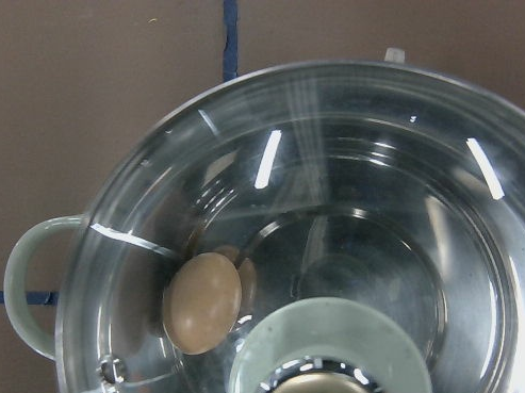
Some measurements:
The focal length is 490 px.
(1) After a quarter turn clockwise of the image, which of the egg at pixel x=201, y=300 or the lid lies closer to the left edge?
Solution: the egg
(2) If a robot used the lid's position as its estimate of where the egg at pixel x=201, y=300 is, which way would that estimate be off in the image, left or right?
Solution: right
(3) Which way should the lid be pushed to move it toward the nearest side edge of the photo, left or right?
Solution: right
